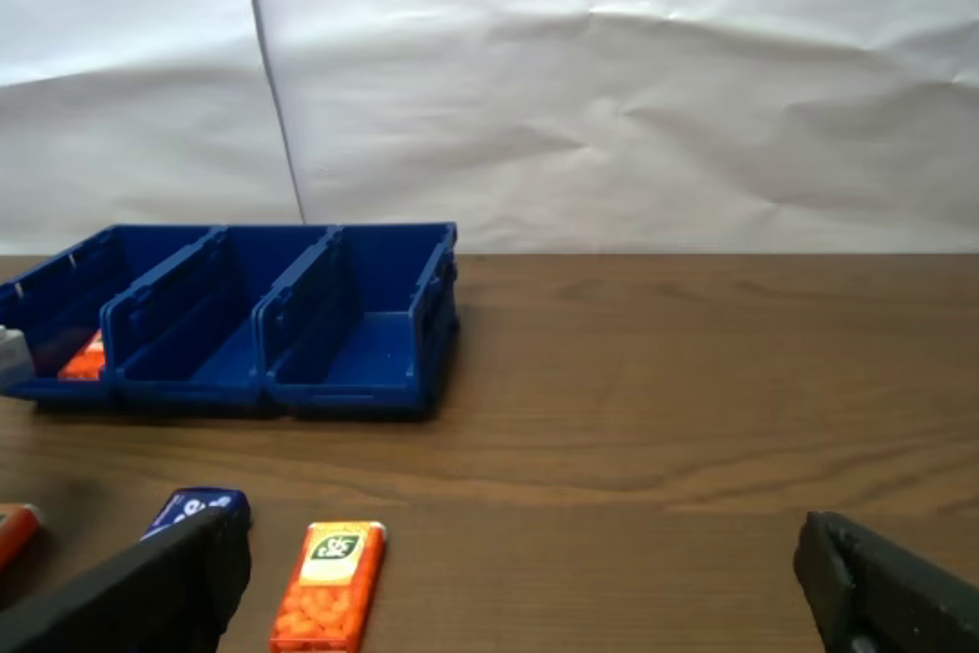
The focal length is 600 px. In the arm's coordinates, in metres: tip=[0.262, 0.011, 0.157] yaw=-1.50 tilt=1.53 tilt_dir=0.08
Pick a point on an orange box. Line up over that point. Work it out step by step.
Orange box: pixel (323, 610)
Spot straight below the gripper: below the image
Error right in the image ≈ -0.095 m
Error up in the image ≈ 0.085 m
Image right, in the arm's axes = (cos(yaw), sin(yaw)) = (cos(-1.50), sin(-1.50)) = (0.071, -0.997)
Image up, in the arm's axes = (-sin(yaw), cos(yaw)) = (0.997, 0.071)
Move = error right × image right + error up × image up = -0.095 × (0.071, -0.997) + 0.085 × (0.997, 0.071) = (0.078, 0.101) m
Target = tip + move = (0.262, 0.011) + (0.078, 0.101) = (0.340, 0.112) m
Distance to move = √(0.078² + 0.101²) = 0.128 m
Lined up before moving (within 0.02 m)? 0.128 ≥ 0.02, so no
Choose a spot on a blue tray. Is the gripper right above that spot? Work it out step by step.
Blue tray: pixel (296, 318)
Spot straight below the gripper: below the image
Error right in the image ≈ -0.163 m
Error up in the image ≈ 0.266 m
Image right, in the arm's axes = (cos(yaw), sin(yaw)) = (cos(-1.50), sin(-1.50)) = (0.071, -0.997)
Image up, in the arm's axes = (-sin(yaw), cos(yaw)) = (0.997, 0.071)
Move = error right × image right + error up × image up = -0.163 × (0.071, -0.997) + 0.266 × (0.997, 0.071) = (0.254, 0.181) m
Target = tip + move = (0.262, 0.011) + (0.254, 0.181) = (0.516, 0.192) m
Distance to move = √(0.254² + 0.181²) = 0.312 m
Lined up (within 0.02 m)? 0.312 ≥ 0.02, so no
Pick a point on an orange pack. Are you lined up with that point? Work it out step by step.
Orange pack: pixel (82, 370)
Spot straight below the gripper: below the image
Error right in the image ≈ -0.326 m
Error up in the image ≈ 0.265 m
Image right, in the arm's axes = (cos(yaw), sin(yaw)) = (cos(-1.50), sin(-1.50)) = (0.071, -0.997)
Image up, in the arm's axes = (-sin(yaw), cos(yaw)) = (0.997, 0.071)
Move = error right × image right + error up × image up = -0.326 × (0.071, -0.997) + 0.265 × (0.997, 0.071) = (0.241, 0.344) m
Target = tip + move = (0.262, 0.011) + (0.241, 0.344) = (0.503, 0.355) m
Distance to move = √(0.241² + 0.344²) = 0.420 m
Lined up (within 0.02 m)? 0.420 ≥ 0.02, so no
